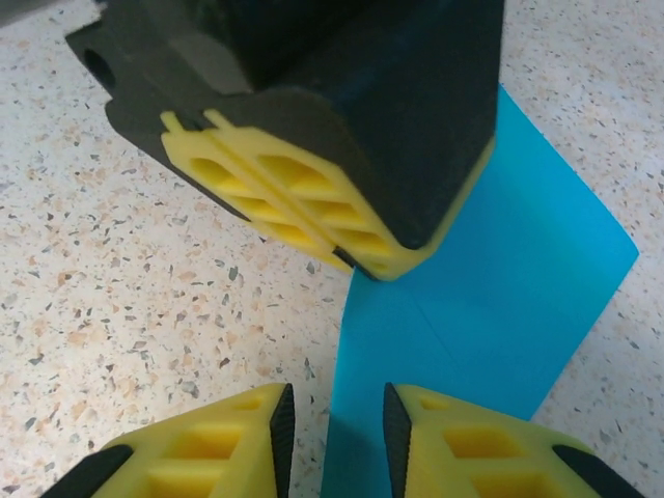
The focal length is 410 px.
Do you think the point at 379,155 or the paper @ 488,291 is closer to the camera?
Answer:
The point at 379,155
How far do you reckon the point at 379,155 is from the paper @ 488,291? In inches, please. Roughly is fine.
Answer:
5 in
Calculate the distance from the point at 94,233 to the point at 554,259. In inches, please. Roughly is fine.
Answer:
7 in
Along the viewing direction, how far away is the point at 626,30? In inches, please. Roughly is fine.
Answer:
9 in
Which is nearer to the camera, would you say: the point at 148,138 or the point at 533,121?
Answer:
The point at 148,138
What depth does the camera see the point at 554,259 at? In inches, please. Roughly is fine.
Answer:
6 in
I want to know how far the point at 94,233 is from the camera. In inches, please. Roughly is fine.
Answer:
5 in
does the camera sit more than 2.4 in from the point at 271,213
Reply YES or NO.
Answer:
YES
